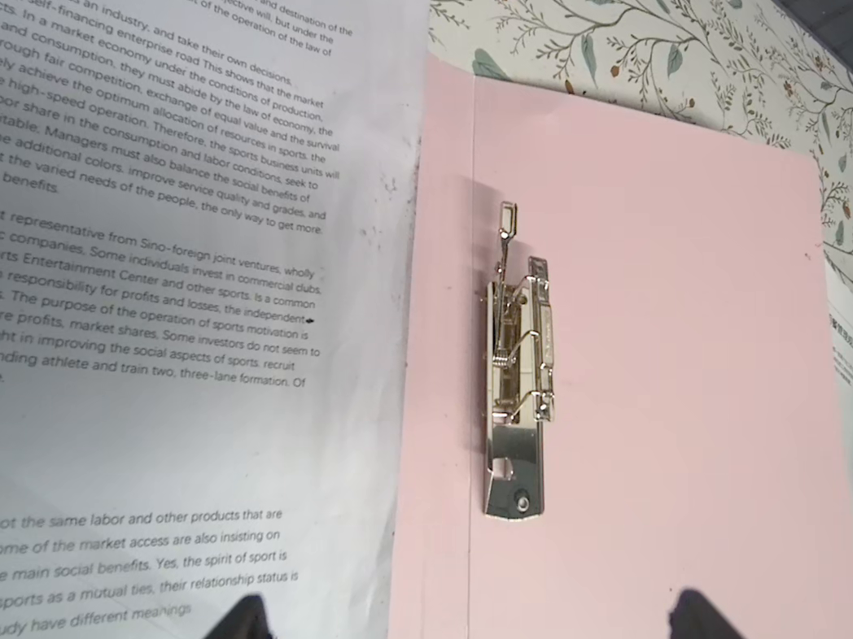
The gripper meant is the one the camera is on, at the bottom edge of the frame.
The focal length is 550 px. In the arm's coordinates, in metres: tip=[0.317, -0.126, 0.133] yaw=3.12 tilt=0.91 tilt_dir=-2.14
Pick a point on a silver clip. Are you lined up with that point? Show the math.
Silver clip: at (519, 319)
Going straight down, the gripper lands at: (269, 551)
Gap right in the picture ≈ 0.097 m
Gap up in the picture ≈ 0.087 m
Picture right, in the arm's axes = (cos(yaw), sin(yaw)) = (cos(3.12), sin(3.12)) = (-1.000, 0.022)
Picture up, in the arm's axes = (-sin(yaw), cos(yaw)) = (-0.022, -1.000)
Move = gap right × picture right + gap up × picture up = 0.097 × (-1.000, 0.022) + 0.087 × (-0.022, -1.000) = (-0.099, -0.085) m
Target = tip + move = (0.317, -0.126) + (-0.099, -0.085) = (0.218, -0.211) m
Length of the move = √((-0.099)² + (-0.085)²) = 0.130 m
Lined up (within 0.02 m)? 0.130 ≥ 0.02, so no
